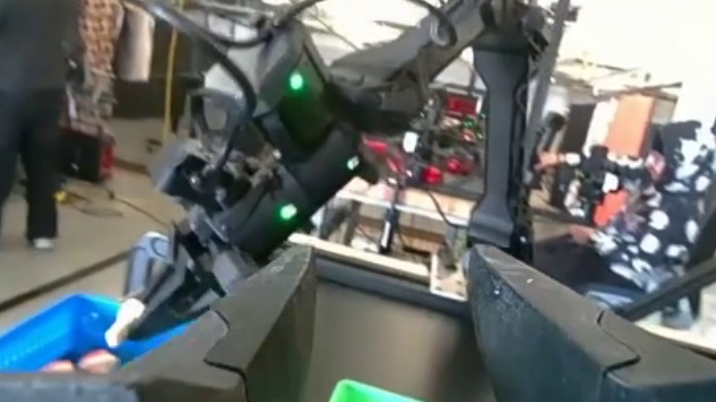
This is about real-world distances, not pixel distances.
Euclidean the spot at pixel [43, 279]–the spot at pixel [450, 10]:
2515 mm.
farther object (the spot at pixel [374, 314] | the spot at pixel [450, 10]):
The spot at pixel [374, 314].
estimated depth of the spot at pixel [67, 238]:
2916 mm.
camera-to-spot at pixel [272, 21] distance:
328 mm.
the spot at pixel [473, 219] distance to camera:
684 mm.
